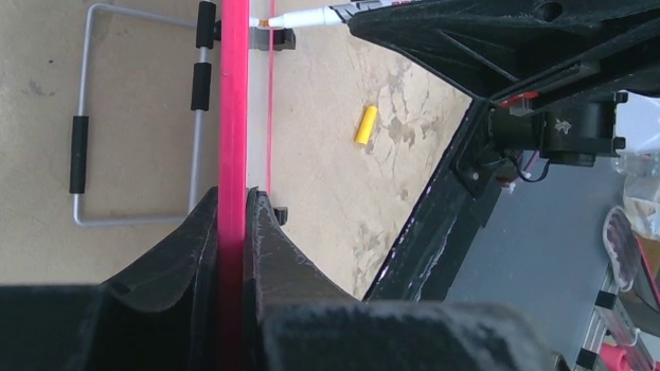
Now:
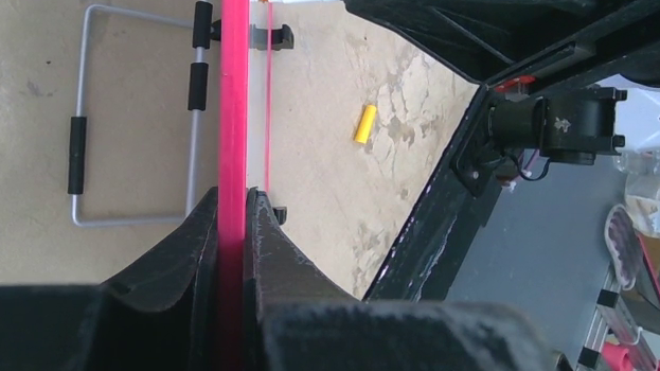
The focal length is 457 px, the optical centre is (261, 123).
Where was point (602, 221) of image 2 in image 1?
[600, 222]
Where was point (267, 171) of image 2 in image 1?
[269, 171]
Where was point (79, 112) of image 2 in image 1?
[82, 112]
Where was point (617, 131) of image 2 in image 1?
[617, 133]
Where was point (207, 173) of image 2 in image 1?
[208, 173]
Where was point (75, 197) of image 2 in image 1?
[77, 197]
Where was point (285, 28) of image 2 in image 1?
[287, 30]
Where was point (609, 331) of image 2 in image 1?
[607, 332]
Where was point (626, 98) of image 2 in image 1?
[627, 100]
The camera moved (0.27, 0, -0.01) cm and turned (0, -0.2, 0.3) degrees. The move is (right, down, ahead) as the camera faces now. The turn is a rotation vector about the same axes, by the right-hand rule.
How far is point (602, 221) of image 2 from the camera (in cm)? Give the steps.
Same point in image 1: (600, 222)
Lens distortion: small
Without the rotation = (600, 222) rotated by (0, 0.2, -0.3) degrees = (603, 220)
Shift in x = 603 - 602 = 1 px, too small to triangulate
Estimated depth: about 80.2 cm
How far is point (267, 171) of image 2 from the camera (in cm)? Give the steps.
Same point in image 1: (269, 171)
Lens distortion: small
Without the rotation = (269, 171) rotated by (0, 0.2, -0.3) degrees = (271, 171)
Shift in x = 271 - 267 = 4 px, too small to triangulate
Estimated depth: about 40.5 cm
